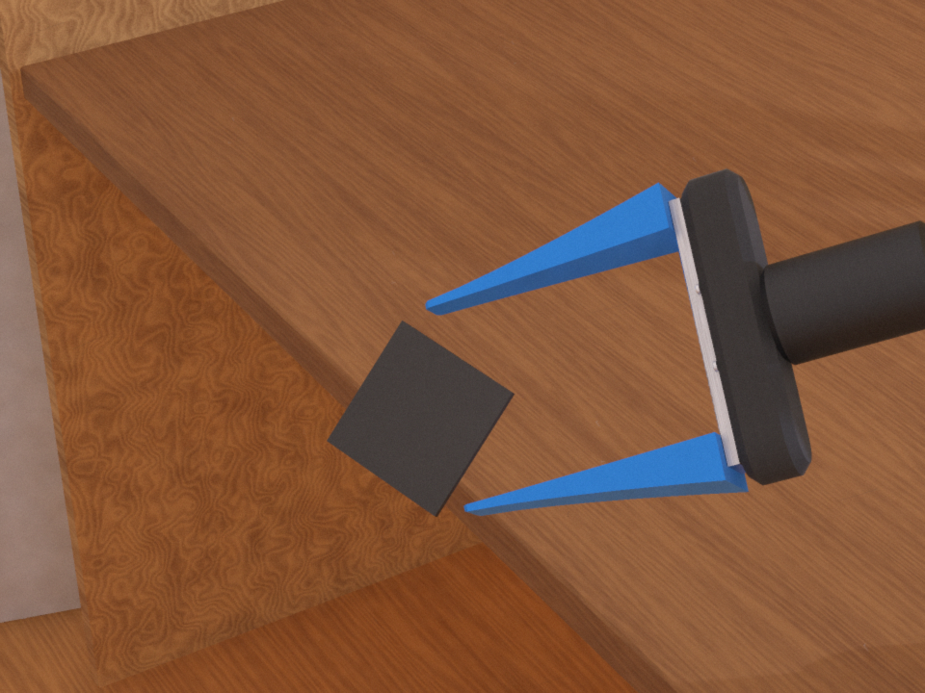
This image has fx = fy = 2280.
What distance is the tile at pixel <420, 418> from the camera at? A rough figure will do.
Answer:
3 ft
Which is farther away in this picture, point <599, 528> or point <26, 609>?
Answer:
point <26, 609>
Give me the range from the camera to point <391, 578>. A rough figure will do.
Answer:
8 ft
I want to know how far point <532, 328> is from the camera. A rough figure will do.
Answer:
5 ft
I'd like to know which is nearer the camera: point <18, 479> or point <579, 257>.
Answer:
point <579, 257>
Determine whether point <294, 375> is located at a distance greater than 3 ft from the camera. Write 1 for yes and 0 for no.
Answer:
1
